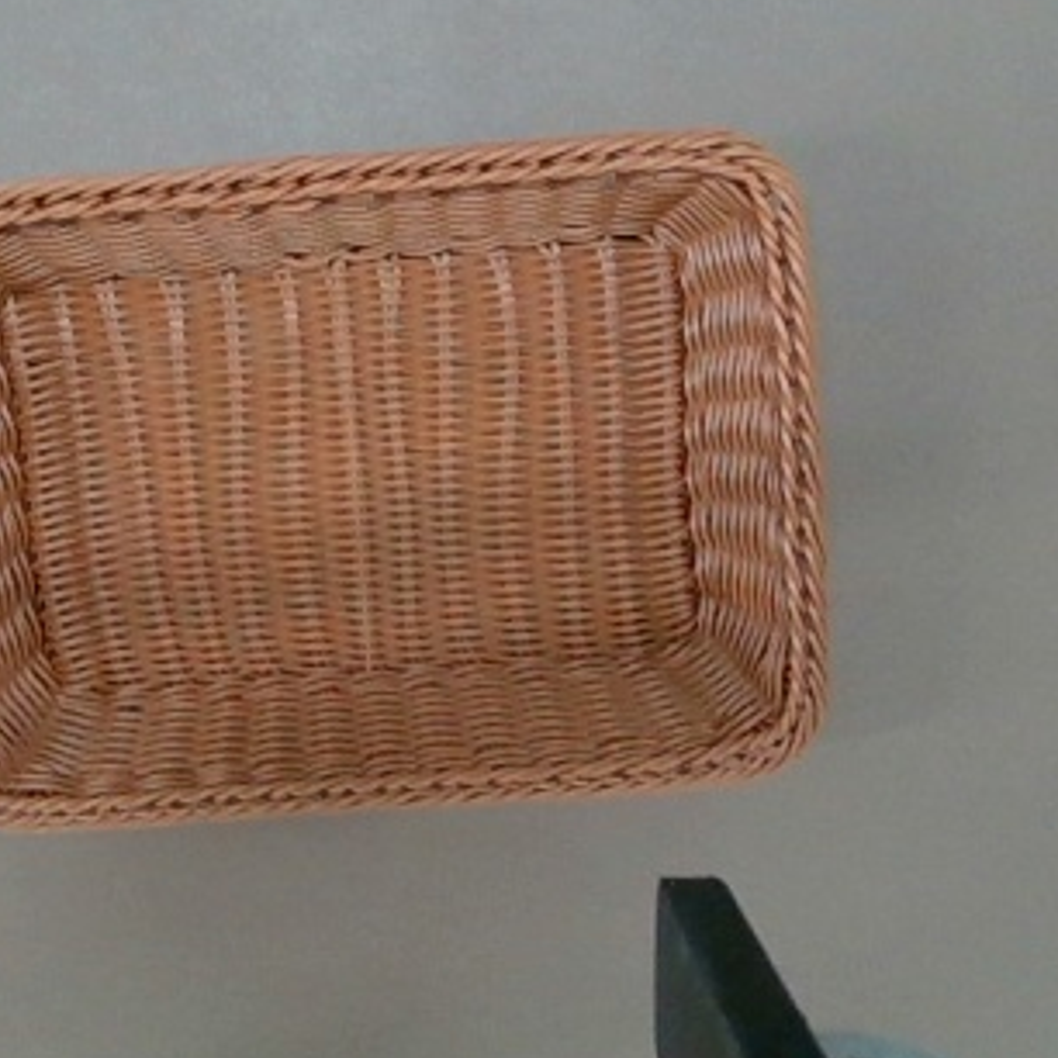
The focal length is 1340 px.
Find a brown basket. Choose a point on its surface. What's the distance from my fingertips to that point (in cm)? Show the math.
Where the fingertips would meet: at (265, 909), depth ≈ 16.4 cm
Brown basket: at (333, 482), depth ≈ 54.9 cm
Ahead = object depth - fingertip depth = 54.9 - 16.4 = 38.5 cm
Right of the fingertips ≈ 0.4 cm
Down from the fingertips ≈ -3.0 cm
Total distance = sqrt(ahead^2 + right^2 + down^2) = sqrt(38.5^2 + 0.4^2 + (-3.0)^2) = 38.6 cm
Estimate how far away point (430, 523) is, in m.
0.55
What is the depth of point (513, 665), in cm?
55.6
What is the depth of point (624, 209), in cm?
51.0
